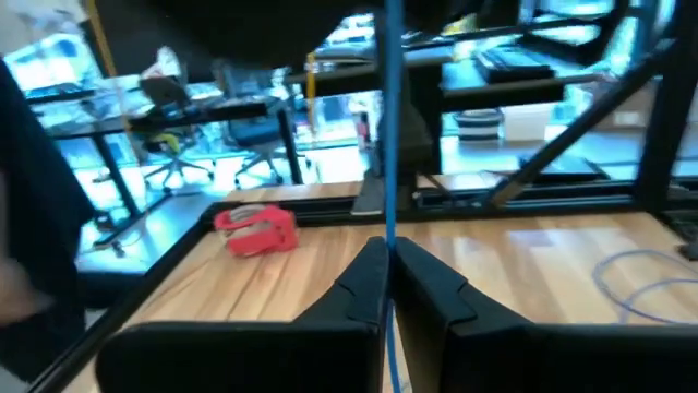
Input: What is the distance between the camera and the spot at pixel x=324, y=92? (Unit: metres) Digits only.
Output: 0.957
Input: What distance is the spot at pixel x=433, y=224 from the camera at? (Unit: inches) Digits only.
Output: 22.2
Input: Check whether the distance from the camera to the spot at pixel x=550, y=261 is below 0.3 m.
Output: no
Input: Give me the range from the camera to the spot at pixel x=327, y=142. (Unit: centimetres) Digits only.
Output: 350.9
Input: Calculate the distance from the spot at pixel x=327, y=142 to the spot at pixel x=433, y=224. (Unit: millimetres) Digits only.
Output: 3030
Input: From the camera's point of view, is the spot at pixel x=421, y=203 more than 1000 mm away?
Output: no
